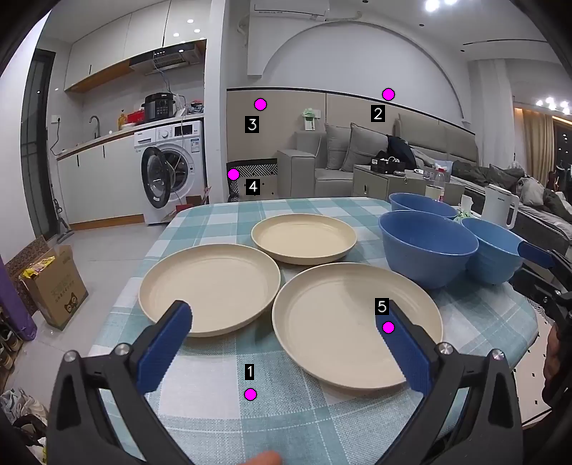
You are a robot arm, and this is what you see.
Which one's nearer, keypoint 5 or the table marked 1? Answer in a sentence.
That would be keypoint 5.
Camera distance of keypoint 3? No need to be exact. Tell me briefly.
Estimated at 1.9 meters.
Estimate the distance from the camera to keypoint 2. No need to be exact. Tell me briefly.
2.0 meters.
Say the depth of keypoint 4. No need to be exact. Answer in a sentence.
It's about 2.2 meters away.
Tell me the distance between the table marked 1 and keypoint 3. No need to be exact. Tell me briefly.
Straight line: 2.3 meters.
